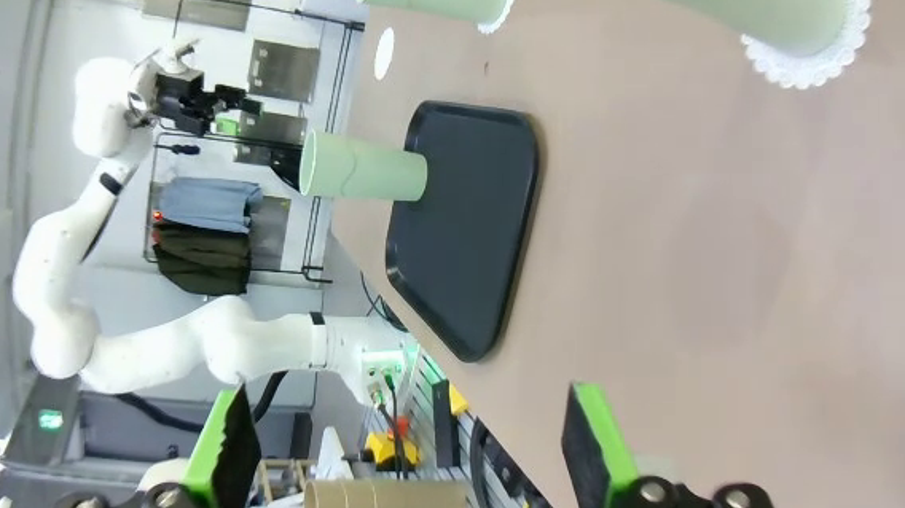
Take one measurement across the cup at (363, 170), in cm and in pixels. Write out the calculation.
Real span ~ 7.2 cm
Edge pixels: (361, 198), (366, 143)
Apparent span = sqrt((366 - 361)**2 + (198 - 143)**2) = 55 px
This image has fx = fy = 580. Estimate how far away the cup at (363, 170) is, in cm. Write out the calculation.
Distance = focal length * real span / apparent span = 580 * 7.2 / 55 = 75.9 cm
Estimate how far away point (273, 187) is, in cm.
434.6
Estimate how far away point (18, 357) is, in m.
3.831
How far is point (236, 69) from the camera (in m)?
4.021
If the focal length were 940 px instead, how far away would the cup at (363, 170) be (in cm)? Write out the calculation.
Distance = focal length * real span / apparent span = 940 * 7.2 / 55 = 123.1 cm
